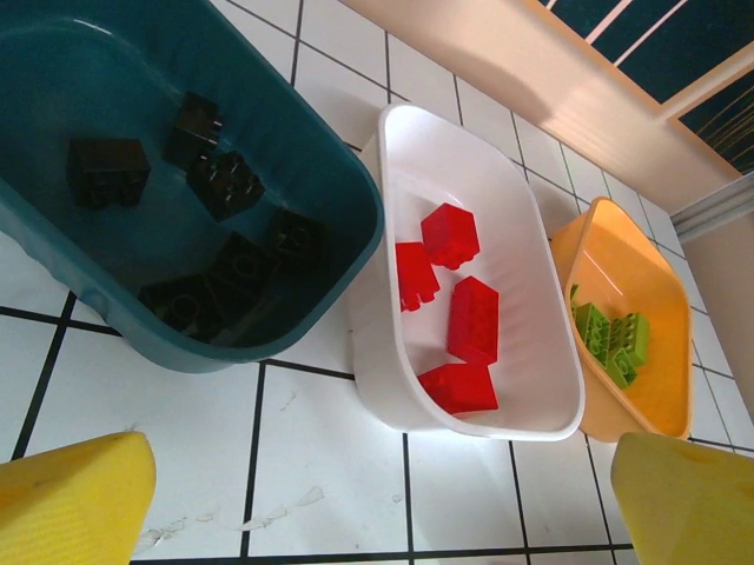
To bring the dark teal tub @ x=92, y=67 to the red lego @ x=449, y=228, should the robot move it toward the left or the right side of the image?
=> right
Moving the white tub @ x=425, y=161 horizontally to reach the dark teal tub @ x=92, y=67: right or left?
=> left
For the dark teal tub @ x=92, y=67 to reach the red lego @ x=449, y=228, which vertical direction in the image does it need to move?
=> down
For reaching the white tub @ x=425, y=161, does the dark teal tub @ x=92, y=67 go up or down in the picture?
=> down
